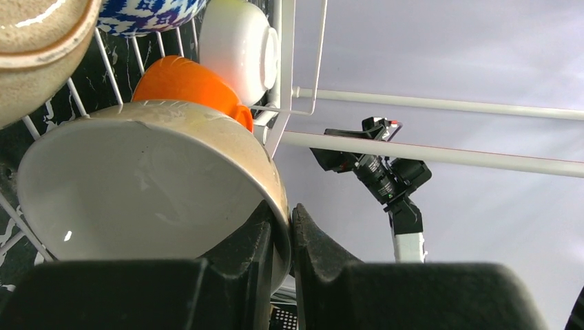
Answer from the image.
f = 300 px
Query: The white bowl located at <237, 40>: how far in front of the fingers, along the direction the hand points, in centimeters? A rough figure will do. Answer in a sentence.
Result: The remaining forward travel before the fingers are even with the white bowl located at <237, 40> is 17 cm.
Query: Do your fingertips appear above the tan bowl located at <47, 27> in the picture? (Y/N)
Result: N.
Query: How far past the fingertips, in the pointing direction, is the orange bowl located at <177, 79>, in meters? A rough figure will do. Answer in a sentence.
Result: The approach-axis offset between the TCP and the orange bowl located at <177, 79> is 0.09 m.
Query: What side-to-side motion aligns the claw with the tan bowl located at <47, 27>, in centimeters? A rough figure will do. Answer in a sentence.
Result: Lining my fingers up with the tan bowl located at <47, 27> takes a sideways move of 5 cm left.
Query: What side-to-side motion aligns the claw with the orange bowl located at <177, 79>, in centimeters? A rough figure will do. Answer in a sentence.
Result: The left/right gap between the gripper fingers and the orange bowl located at <177, 79> measures 7 cm left.
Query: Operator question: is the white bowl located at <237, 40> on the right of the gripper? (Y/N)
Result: N
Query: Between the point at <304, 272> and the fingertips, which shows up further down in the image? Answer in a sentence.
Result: In the image, the point at <304, 272> appears further down.
